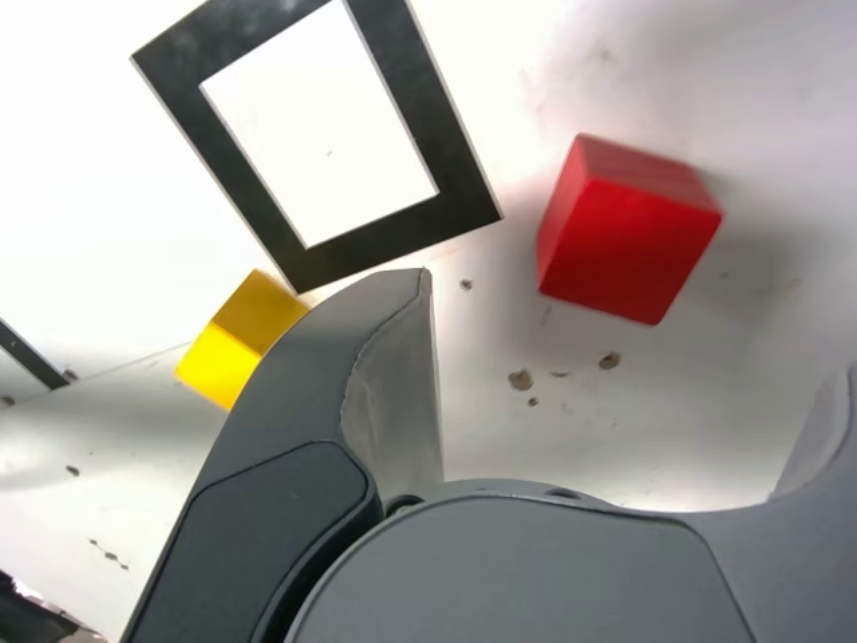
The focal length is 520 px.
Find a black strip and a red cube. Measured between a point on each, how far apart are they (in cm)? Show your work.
Black strip: at (22, 347), depth: about 28.8 cm
Red cube: at (632, 217), depth: about 14.5 cm
Offset across the image: about 28.5 cm
Depth offset = 28.8 - 14.5 = 14.3 cm
Straight-line distance = sqrt(offset across the image^2 + depth offset^2) = sqrt(28.5^2 + 14.3^2) = 31.9 cm
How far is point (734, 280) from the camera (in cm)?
19.3
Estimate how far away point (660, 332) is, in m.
0.212
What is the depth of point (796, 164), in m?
0.166
